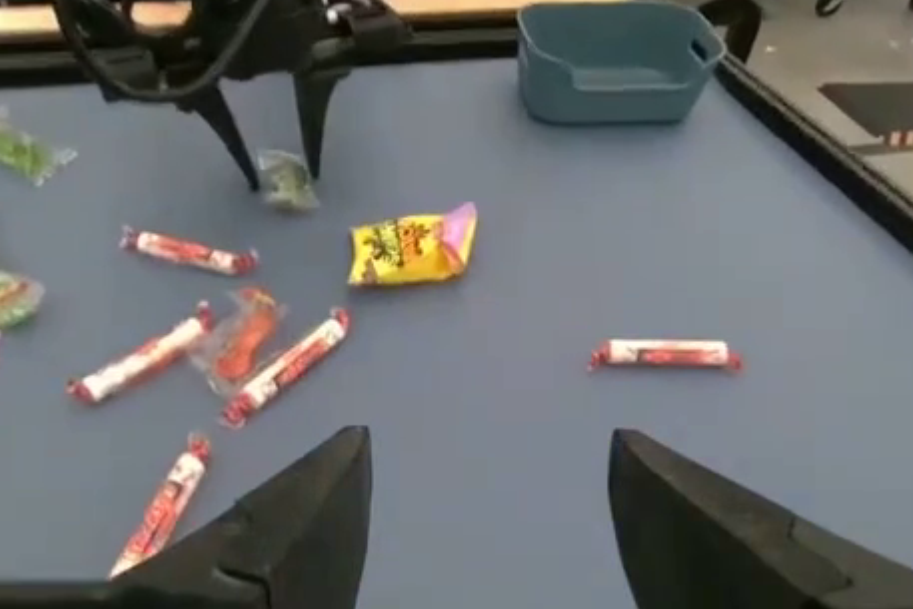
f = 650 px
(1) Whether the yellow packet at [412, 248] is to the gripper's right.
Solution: No
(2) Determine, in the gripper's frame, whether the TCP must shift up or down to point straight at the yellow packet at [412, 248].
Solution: Down
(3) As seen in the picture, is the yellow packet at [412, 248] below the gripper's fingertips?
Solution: No
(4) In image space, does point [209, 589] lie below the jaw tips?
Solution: Yes
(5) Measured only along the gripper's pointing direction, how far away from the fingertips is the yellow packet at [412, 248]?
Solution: Approximately 0.270 metres
